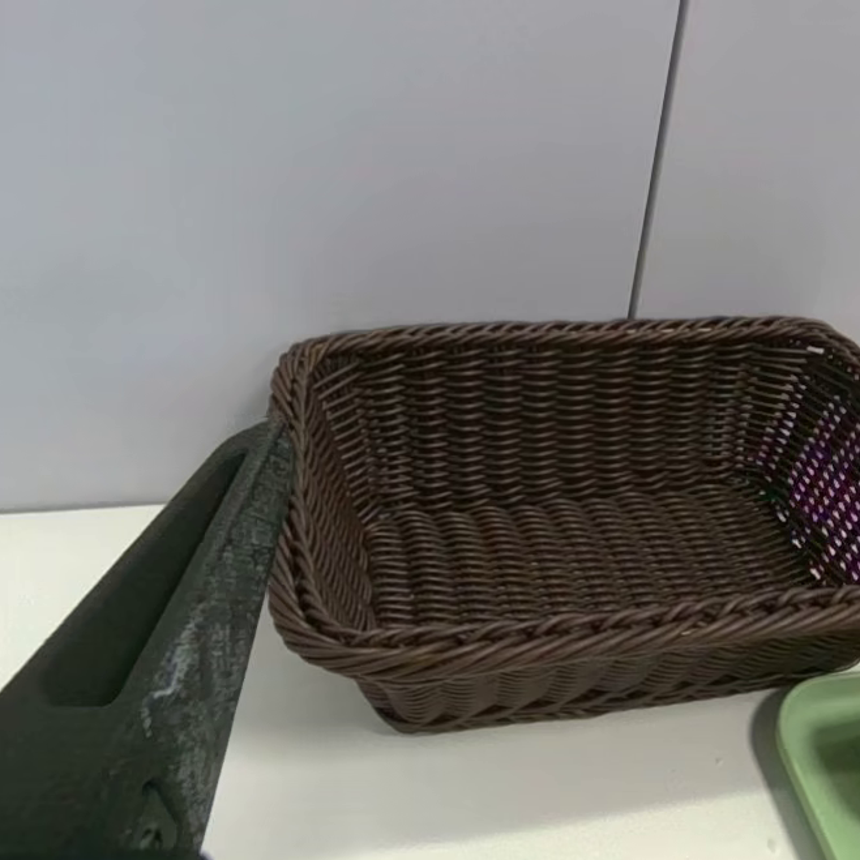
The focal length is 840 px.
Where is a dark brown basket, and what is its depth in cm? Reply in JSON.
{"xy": [611, 526], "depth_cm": 45.9}
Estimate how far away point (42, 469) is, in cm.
43.2
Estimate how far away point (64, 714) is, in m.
0.071
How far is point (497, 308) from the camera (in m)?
0.422
